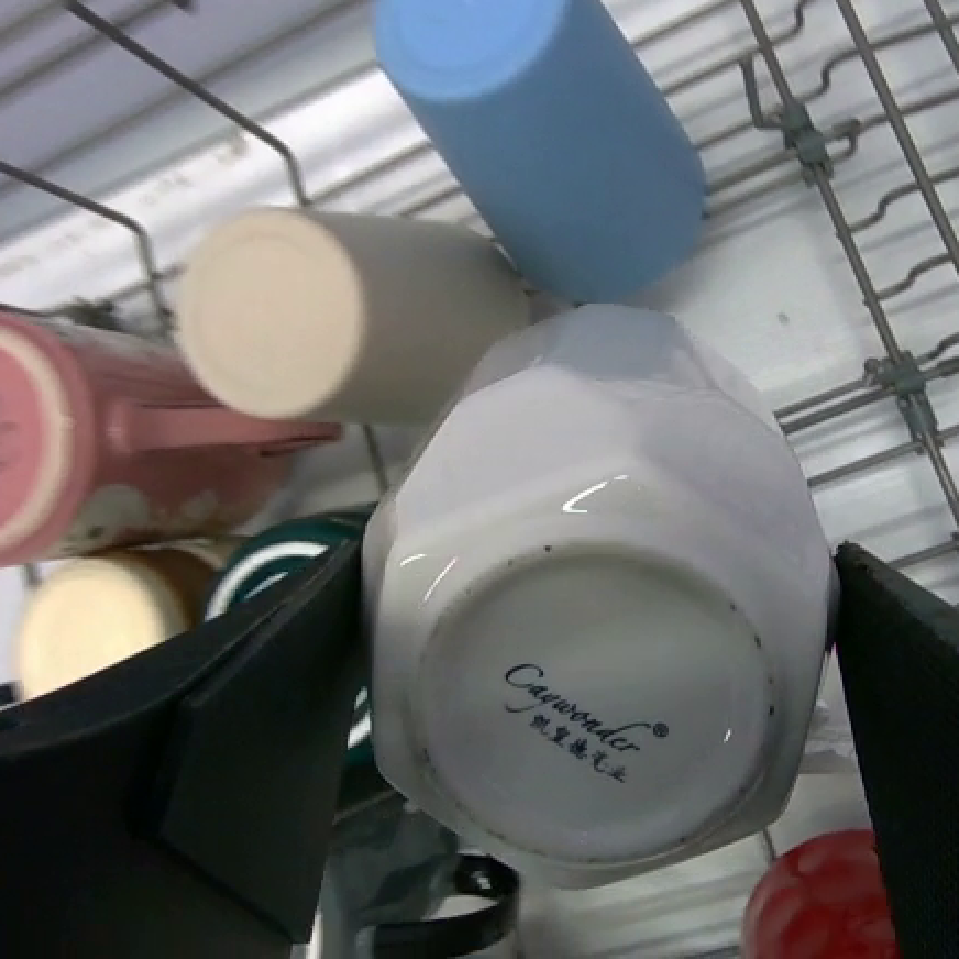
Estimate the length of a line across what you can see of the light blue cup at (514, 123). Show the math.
True size ≈ 6.4 cm
Edges: (452, 165), (630, 48)
Size in the image = √((630 - 452)² + (165 - 48)²) = 213 px
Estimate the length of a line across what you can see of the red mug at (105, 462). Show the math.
True size ≈ 7.7 cm
Edges: (90, 550), (127, 335)
Size in the image = √((127 - 90)² + (550 - 335)²) = 218 px
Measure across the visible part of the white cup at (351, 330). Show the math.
True size ≈ 6.1 cm
Edges: (346, 421), (358, 217)
Size in the image = √((358 - 346)² + (421 - 217)²) = 204 px
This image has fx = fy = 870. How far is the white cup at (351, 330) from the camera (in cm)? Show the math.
Distance from the camera = focal length × true size / size in the image = 870 × 6.1 / 204 = 26.0 cm
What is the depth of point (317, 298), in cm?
24.0
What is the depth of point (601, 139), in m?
0.263
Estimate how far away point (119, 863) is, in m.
0.071
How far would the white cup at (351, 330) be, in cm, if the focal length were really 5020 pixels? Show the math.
Distance from the camera = focal length × true size / size in the image = 5020 × 6.1 / 204 = 150.1 cm
